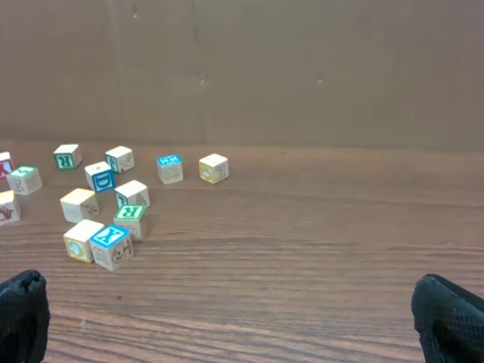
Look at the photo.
**What is the current distance between the fingertips and the picture-face cube seen at column 112, row 249 in cm? Format: JSON**
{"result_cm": 29.9}

**distance from camera to the cream picture cube seen at column 79, row 204 in cm? Format: JSON**
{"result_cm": 43.3}

**Which way to the cream picture cube seen at column 79, row 204 from the tool tip, left or right? Format: JSON**
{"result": "left"}

